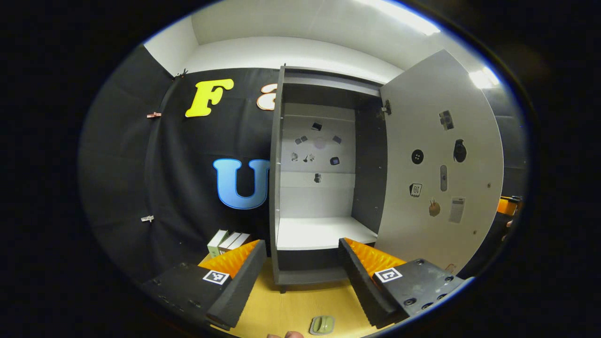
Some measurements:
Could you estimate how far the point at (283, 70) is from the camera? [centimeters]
38.6 centimeters

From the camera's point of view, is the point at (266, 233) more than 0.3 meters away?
Yes

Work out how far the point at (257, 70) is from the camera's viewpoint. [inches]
31.1 inches

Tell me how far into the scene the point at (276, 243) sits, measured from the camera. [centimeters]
40.9 centimeters

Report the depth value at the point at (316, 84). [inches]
16.8 inches

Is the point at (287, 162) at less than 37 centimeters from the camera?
No

